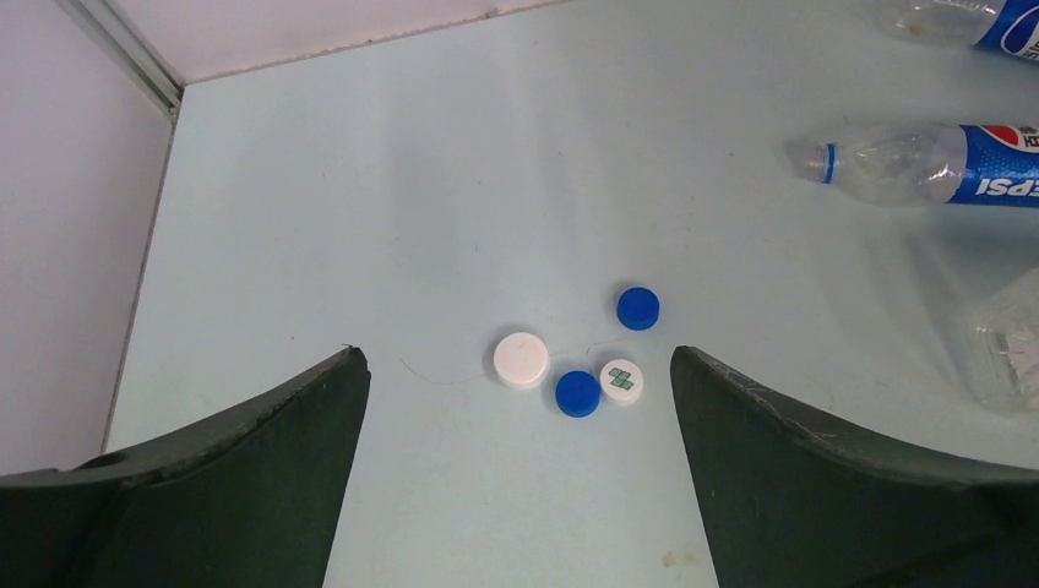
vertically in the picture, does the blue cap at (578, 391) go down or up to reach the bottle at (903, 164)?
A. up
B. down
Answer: A. up
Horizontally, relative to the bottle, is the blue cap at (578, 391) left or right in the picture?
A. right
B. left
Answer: B. left
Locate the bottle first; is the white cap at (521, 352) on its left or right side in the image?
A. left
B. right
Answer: A. left
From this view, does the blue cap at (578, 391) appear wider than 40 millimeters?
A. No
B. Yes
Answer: A. No
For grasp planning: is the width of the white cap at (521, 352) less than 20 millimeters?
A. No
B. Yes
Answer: A. No
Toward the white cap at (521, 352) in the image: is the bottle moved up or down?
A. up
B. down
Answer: B. down
